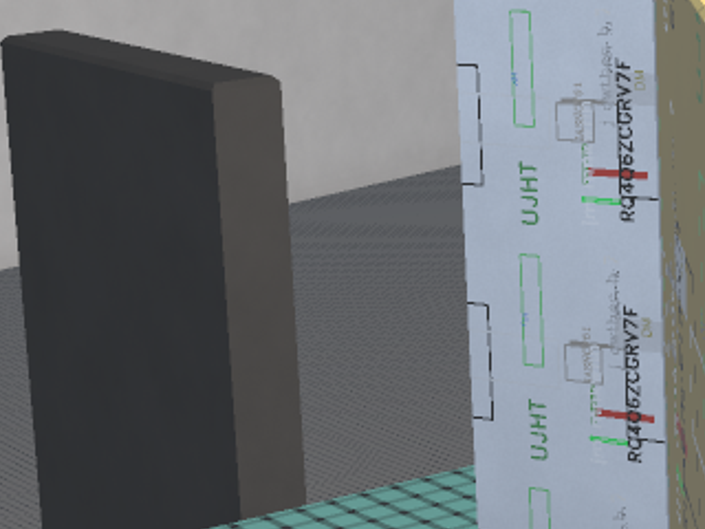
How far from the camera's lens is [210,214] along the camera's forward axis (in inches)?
65.97

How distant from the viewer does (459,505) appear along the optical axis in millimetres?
768

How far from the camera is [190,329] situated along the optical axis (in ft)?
5.656

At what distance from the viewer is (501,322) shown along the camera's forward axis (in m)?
0.655

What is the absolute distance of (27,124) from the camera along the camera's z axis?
1.884 meters
